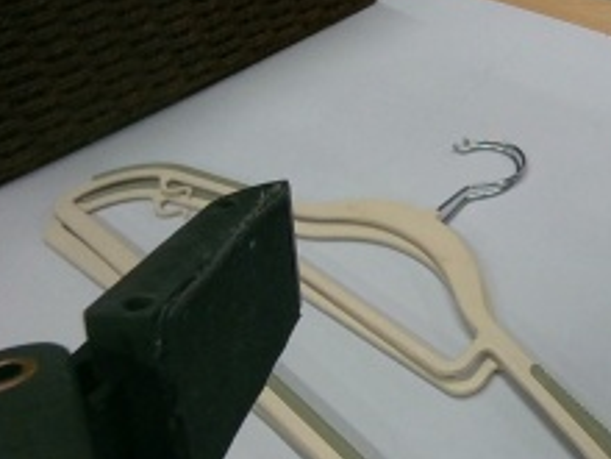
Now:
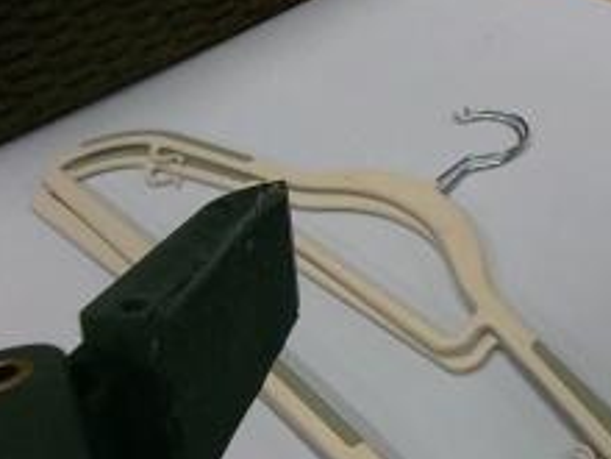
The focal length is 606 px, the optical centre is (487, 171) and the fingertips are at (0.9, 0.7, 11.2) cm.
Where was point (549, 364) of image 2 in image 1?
[547, 387]
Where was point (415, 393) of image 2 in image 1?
[417, 417]
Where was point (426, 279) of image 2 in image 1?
[427, 306]
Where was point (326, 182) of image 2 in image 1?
[330, 212]
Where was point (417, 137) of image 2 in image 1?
[418, 168]
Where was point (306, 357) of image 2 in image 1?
[311, 382]
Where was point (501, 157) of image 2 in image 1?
[499, 186]
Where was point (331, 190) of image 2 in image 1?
[335, 220]
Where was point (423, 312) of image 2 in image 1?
[425, 339]
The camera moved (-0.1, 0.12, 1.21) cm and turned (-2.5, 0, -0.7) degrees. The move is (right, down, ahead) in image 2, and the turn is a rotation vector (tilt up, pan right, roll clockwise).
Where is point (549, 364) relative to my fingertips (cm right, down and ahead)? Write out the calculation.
Same point in image 1: (547, 387)
Lens distortion: small
With the camera's turn undone = (547, 387) rotated by (2.5, 0, 0.7) degrees = (544, 358)
Parallax in y = 358 - 364 = -6 px, too small to triangulate
Depth ≈ 24.8 cm
Right of the camera = (x - centre x) · depth / focal length = (549 - 487) · 24.8 / 606 = 2.5 cm
Down from the camera = (y - centre y) · depth / focal length = (364 - 171) · 24.8 / 606 = 7.9 cm
Offset = (right, down, depth) - fingertips = (2.5, 7.9, 24.8) - (0.9, 0.7, 11.2) = (1.6, 7.2, 13.6) cm
Is that point where the fingertips would close? no
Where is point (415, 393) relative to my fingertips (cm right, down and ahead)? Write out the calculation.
Same point in image 1: (417, 417)
Lens distortion: small
With the camera's turn undone = (417, 417) rotated by (2.5, 0, 0.7) degrees = (415, 386)
Parallax in y = 386 - 393 = -7 px, too small to triangulate
Depth ≈ 24.6 cm
Right of the camera = (x - centre x) · depth / focal length = (415 - 487) · 24.6 / 606 = -2.9 cm
Down from the camera = (y - centre y) · depth / focal length = (393 - 171) · 24.6 / 606 = 9.0 cm
Offset = (right, down, depth) - fingertips = (-2.9, 9.0, 24.6) - (0.9, 0.7, 11.2) = (-3.8, 8.3, 13.4) cm
Is that point where the fingertips would close? no
